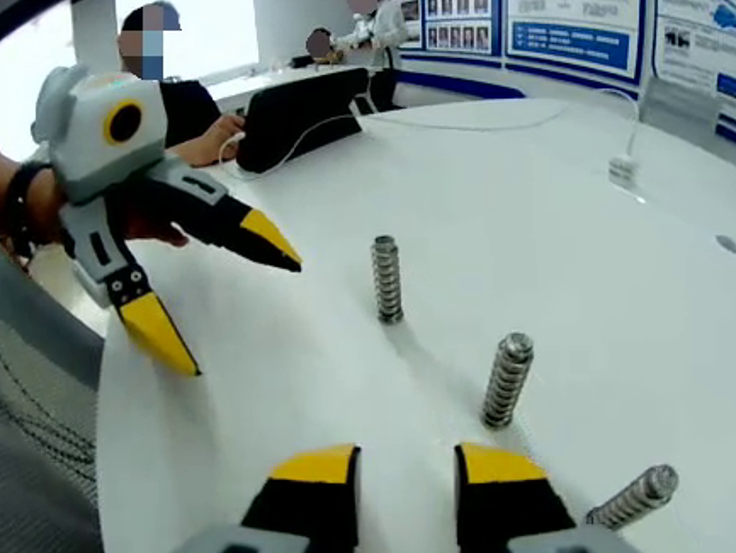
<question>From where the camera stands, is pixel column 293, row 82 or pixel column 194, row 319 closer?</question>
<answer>pixel column 194, row 319</answer>
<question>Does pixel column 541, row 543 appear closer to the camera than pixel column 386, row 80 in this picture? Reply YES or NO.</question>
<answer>YES</answer>
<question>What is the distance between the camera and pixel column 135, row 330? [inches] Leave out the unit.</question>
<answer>5.9</answer>
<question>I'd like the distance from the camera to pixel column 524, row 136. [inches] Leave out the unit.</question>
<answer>21.3</answer>
